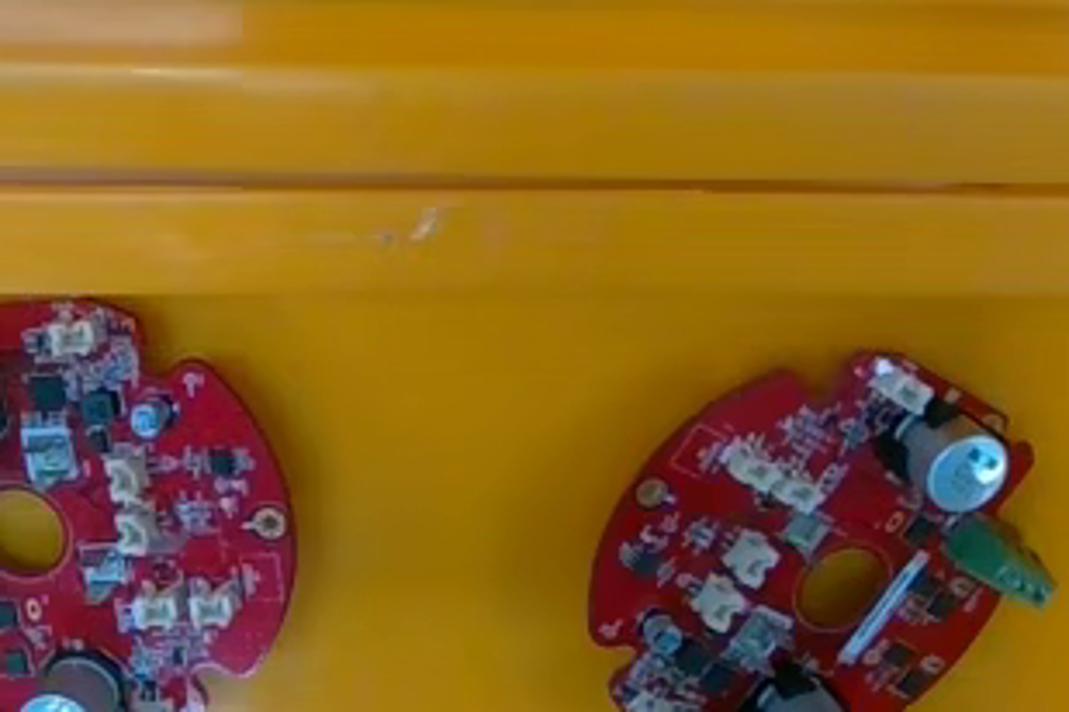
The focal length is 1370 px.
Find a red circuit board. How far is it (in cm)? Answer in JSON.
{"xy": [821, 475], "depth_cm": 25.9}
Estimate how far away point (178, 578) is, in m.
0.261
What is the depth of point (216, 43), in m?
0.203
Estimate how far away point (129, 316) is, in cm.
24.8
